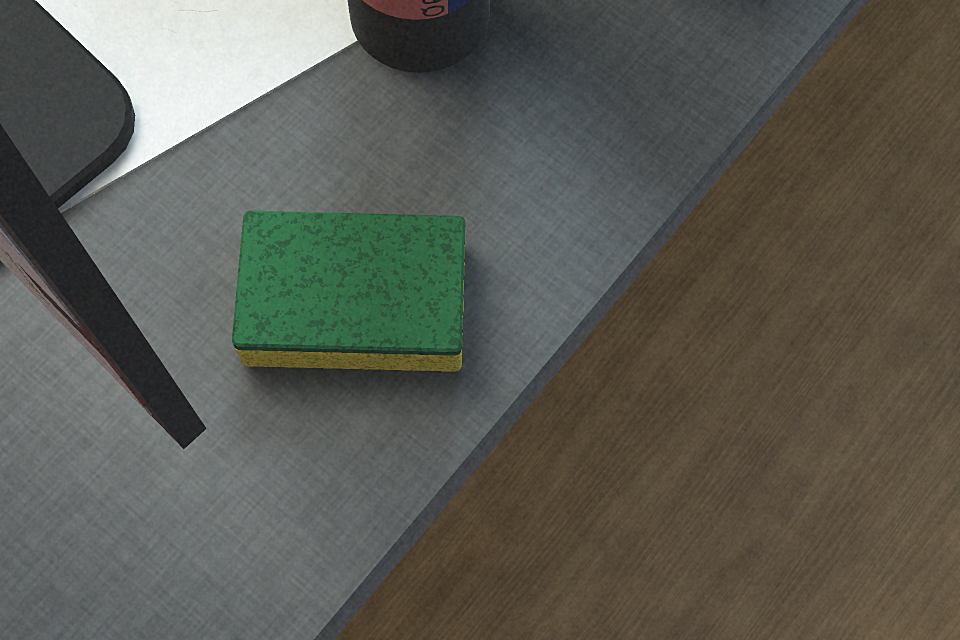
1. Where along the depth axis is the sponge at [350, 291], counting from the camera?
491 millimeters
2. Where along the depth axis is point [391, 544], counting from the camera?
485 millimeters
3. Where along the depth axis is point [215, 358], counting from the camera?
509 millimeters
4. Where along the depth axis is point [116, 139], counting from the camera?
529 millimeters
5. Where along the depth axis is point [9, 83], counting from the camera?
536 millimeters
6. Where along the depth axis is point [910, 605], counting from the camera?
1103 millimeters
